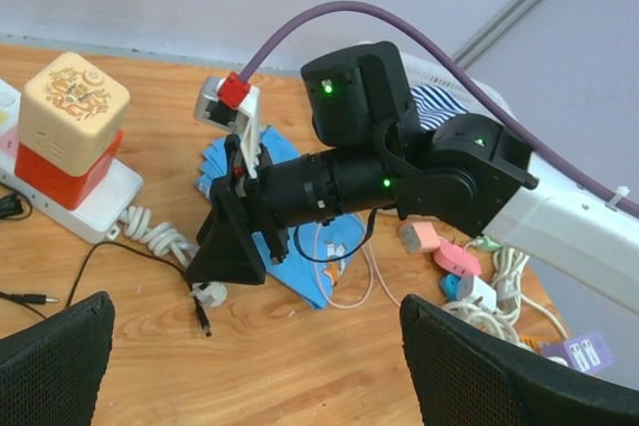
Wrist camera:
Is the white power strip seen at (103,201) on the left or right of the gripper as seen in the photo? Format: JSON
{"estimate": "left"}
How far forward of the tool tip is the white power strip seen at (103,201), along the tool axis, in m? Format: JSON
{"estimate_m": 0.218}
